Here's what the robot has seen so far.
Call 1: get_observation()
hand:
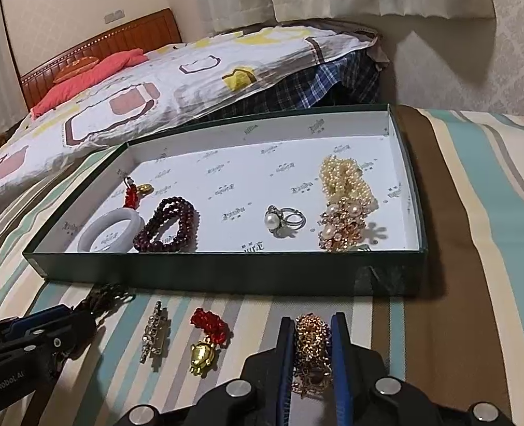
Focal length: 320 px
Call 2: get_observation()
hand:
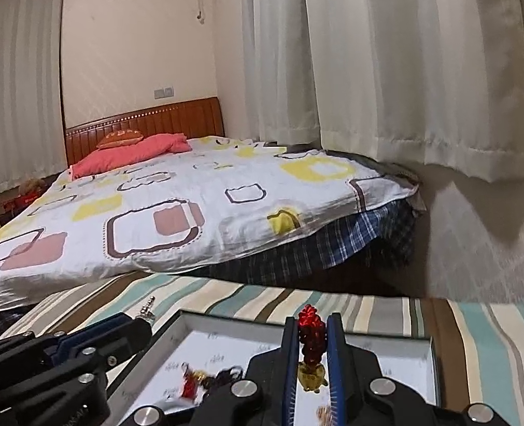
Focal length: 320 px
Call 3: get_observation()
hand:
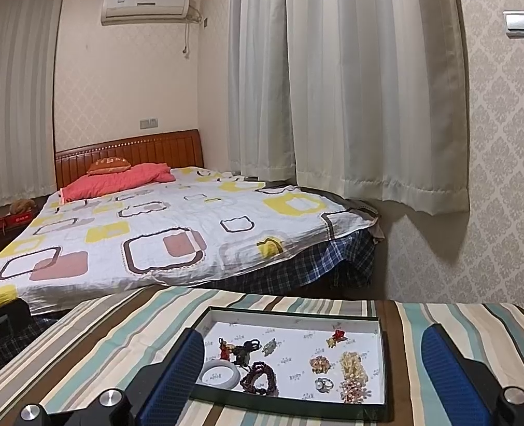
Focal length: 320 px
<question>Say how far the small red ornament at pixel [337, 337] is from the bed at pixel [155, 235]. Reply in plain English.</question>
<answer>The actual distance between the small red ornament at pixel [337, 337] and the bed at pixel [155, 235] is close to 731mm.</answer>
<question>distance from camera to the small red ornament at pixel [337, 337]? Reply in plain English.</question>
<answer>The image puts the small red ornament at pixel [337, 337] at a depth of 521mm.</answer>
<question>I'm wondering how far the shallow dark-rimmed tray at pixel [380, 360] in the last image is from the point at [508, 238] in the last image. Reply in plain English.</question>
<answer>The distance from the point at [508, 238] in the last image to the shallow dark-rimmed tray at pixel [380, 360] in the last image is 642mm.</answer>
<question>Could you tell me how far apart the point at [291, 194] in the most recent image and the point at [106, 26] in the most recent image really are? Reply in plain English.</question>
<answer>As the crow flies, the point at [291, 194] in the most recent image to the point at [106, 26] in the most recent image is 2505mm.</answer>
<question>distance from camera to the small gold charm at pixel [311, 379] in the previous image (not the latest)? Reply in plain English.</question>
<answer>The small gold charm at pixel [311, 379] in the previous image (not the latest) has a depth from the camera of 113mm.</answer>
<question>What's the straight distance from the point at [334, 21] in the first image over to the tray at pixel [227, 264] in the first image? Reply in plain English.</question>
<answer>From the point at [334, 21] in the first image to the tray at pixel [227, 264] in the first image it is 1066mm.</answer>
